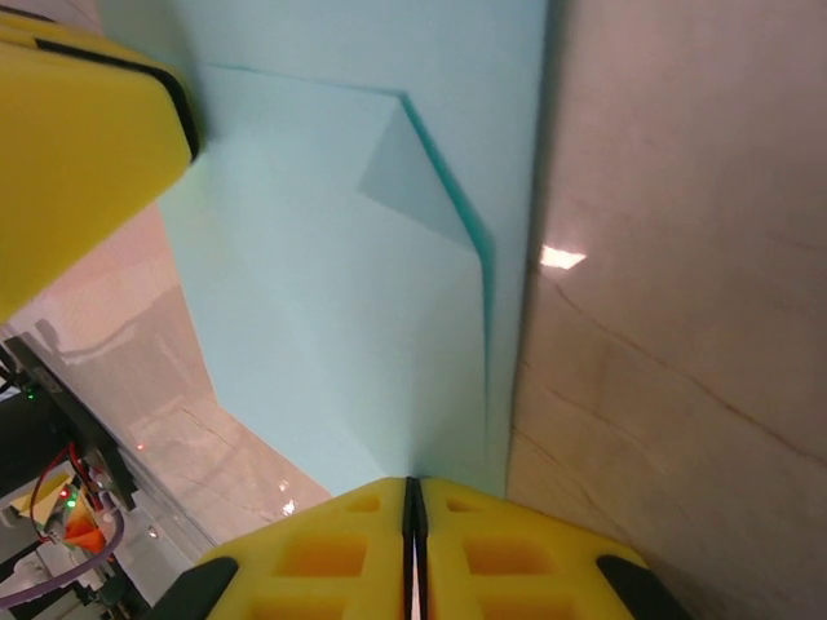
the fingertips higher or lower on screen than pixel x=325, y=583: Higher.
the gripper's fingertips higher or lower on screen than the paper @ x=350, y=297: Lower.
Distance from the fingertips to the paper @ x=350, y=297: 4.1 cm.
